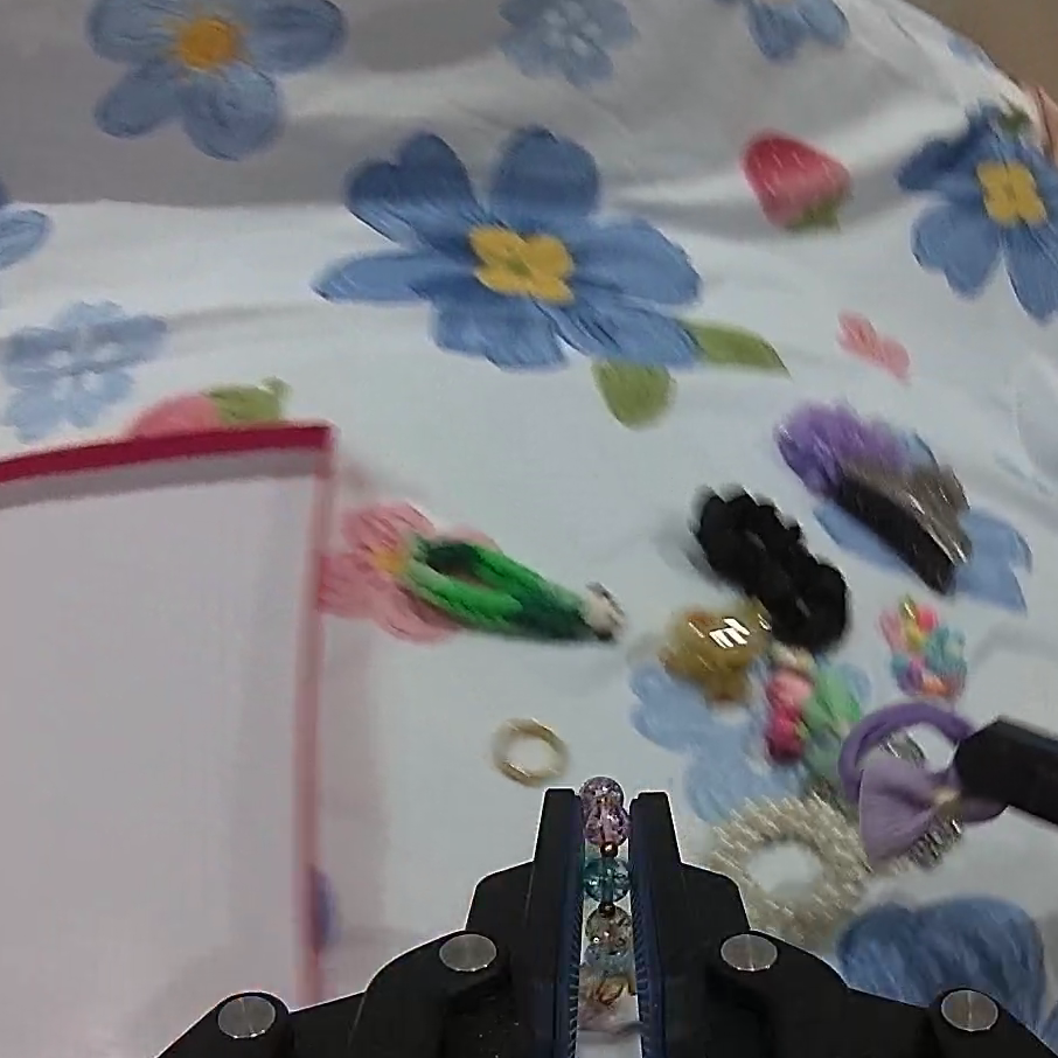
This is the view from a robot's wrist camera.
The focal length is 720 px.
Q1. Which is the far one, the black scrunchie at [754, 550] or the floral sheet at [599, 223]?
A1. floral sheet

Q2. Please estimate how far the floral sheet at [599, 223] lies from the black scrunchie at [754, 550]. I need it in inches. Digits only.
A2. 14.1

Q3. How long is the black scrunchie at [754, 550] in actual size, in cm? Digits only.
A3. 9.0

